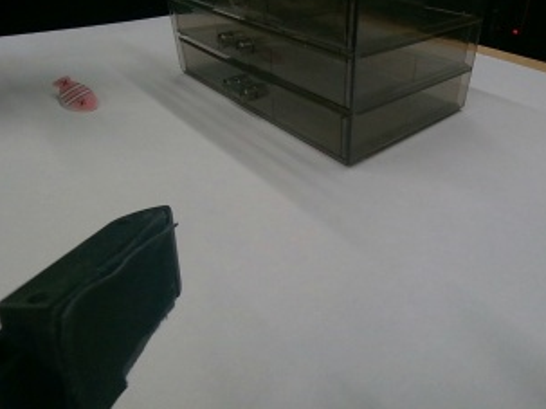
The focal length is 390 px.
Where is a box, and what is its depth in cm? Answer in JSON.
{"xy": [330, 49], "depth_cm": 21.8}
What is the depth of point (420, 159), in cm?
26.0
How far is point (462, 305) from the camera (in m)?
0.165
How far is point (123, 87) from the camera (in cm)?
34.9
